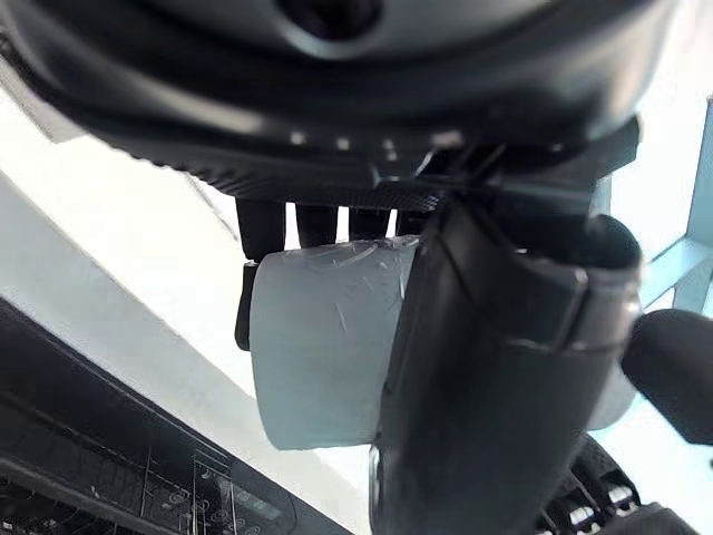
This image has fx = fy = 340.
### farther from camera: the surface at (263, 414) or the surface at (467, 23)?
surface at (263, 414)

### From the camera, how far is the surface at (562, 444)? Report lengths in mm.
63

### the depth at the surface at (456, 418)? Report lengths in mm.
66

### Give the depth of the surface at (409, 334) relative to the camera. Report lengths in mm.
74

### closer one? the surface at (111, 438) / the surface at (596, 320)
surface at (596, 320)

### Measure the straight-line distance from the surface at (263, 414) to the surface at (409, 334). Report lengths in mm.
54

